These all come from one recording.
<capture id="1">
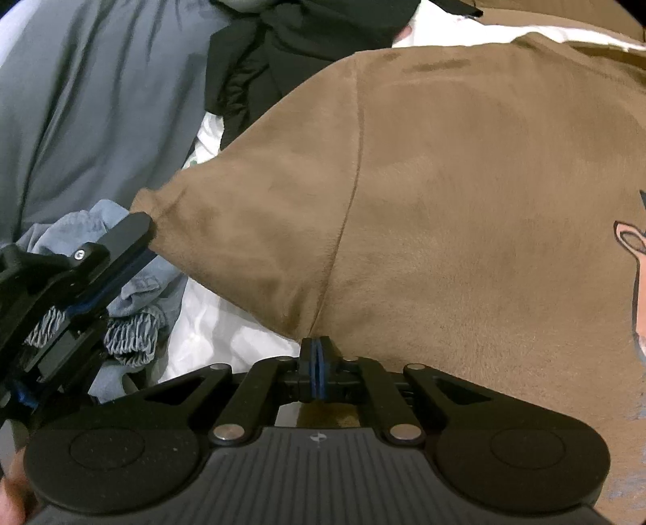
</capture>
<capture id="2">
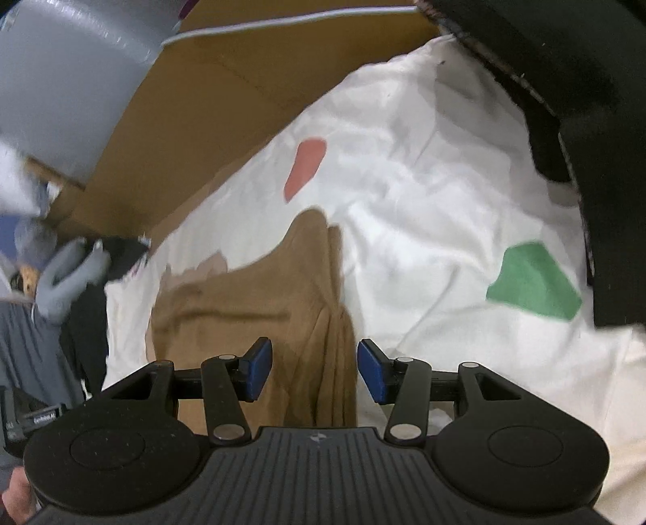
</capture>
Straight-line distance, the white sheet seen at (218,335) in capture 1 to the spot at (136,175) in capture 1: 27.7 centimetres.
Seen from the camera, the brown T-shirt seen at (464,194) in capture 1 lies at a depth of 15.4 centimetres.
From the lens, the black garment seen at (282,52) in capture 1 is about 24.7 centimetres away.
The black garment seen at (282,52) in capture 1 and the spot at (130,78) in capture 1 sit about 22.1 centimetres from each other.
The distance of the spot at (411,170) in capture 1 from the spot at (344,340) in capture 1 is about 11.0 centimetres.
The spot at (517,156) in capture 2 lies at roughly 14.8 centimetres from the camera.
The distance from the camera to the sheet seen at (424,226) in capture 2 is 18.2 centimetres.
